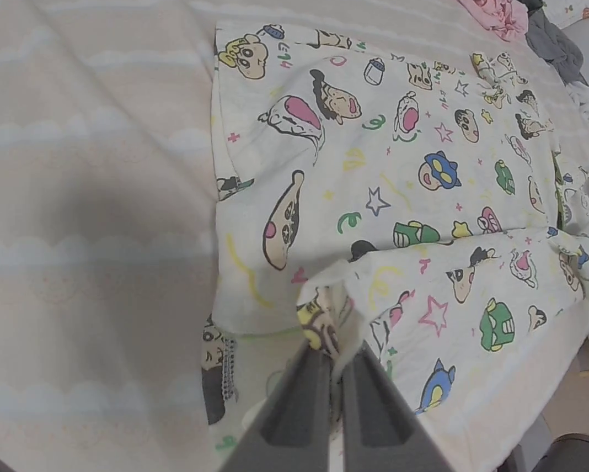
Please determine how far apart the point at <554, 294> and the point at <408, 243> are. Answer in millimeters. Roughly 208 mm in a straight line.
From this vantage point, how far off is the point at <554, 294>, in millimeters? Looks like 239 mm.
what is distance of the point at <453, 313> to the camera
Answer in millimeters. Approximately 175 mm.
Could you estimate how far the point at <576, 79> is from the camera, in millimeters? Somewhere near 484 mm.
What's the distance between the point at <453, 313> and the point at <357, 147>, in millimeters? roughly 141 mm
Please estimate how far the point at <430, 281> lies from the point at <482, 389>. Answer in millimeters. Roughly 123 mm.
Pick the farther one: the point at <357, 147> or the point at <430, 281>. The point at <357, 147> sits farther back.
